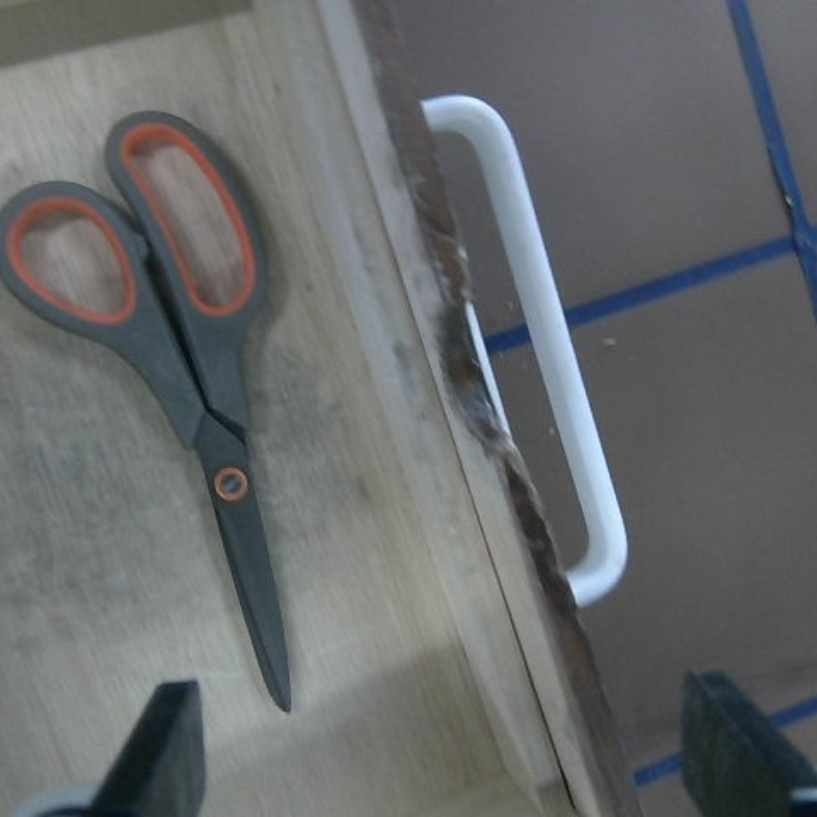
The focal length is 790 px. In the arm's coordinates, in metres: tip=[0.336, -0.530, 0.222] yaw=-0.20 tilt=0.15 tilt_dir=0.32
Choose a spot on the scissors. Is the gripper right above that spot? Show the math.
Scissors: pixel (179, 332)
Spot straight below the gripper: (372, 569)
Error right in the picture: about -0.061 m
Error up in the picture: about 0.081 m
Picture right, in the arm's axes = (cos(yaw), sin(yaw)) = (cos(-0.20), sin(-0.20)) = (0.980, -0.199)
Picture up, in the arm's axes = (-sin(yaw), cos(yaw)) = (0.199, 0.980)
Move = error right * picture right + error up * picture up = -0.061 * (0.980, -0.199) + 0.081 * (0.199, 0.980) = (-0.044, 0.092) m
New position = tip + move = (0.336, -0.530) + (-0.044, 0.092) = (0.292, -0.438) m
Length of the move = sqrt((-0.044)^2 + 0.092^2) = 0.102 m
Lined up (within 0.02 m)? 0.102 >= 0.02, so no
